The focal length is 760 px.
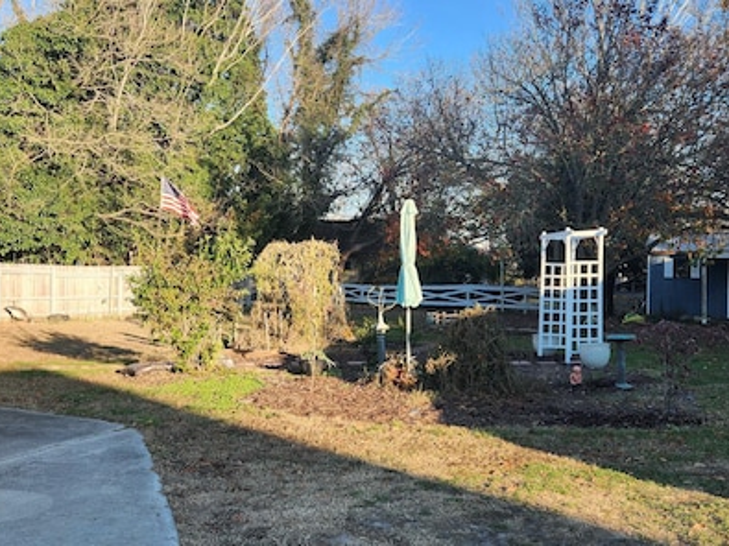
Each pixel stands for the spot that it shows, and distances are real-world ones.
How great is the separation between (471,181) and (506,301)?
29.7 feet

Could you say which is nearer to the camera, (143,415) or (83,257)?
(143,415)

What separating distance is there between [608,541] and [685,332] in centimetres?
467

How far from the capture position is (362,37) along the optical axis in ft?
107

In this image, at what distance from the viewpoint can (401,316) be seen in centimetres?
2340

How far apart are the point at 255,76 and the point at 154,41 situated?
559cm

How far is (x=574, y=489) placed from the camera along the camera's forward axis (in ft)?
17.9

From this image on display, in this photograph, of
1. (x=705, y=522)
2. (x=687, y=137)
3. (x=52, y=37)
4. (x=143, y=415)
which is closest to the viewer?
(x=705, y=522)

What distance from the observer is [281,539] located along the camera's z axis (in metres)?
4.36

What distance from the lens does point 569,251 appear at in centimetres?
1232

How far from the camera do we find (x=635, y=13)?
669 inches

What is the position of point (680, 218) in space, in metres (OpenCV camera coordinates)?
(7.11, -1.23, 17.54)

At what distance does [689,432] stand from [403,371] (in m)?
3.50

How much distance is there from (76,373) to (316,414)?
4.58m

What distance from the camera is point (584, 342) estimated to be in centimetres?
1173

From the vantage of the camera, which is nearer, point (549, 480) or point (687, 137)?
point (549, 480)

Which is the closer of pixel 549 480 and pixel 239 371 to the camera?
pixel 549 480

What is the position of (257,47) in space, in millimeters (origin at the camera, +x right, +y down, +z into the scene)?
(-4372, -9207, 30865)

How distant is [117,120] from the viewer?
82.9 ft

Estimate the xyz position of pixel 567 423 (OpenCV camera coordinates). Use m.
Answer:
(2.07, 1.54, 7.89)

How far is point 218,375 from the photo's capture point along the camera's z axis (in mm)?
10753

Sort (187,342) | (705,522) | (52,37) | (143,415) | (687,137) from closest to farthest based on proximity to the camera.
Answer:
1. (705,522)
2. (143,415)
3. (187,342)
4. (687,137)
5. (52,37)

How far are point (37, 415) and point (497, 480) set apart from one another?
4821 mm
